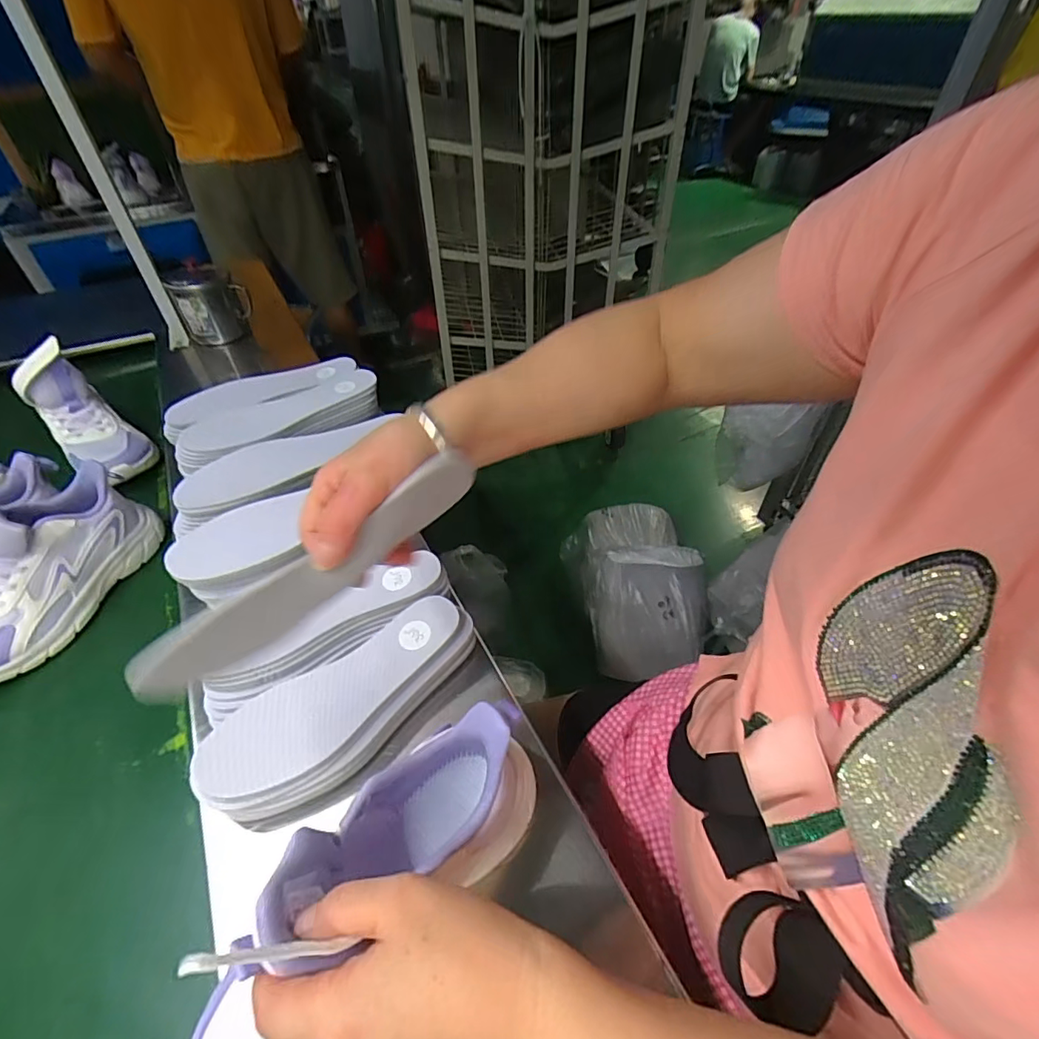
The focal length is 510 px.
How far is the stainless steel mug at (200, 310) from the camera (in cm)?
87.9
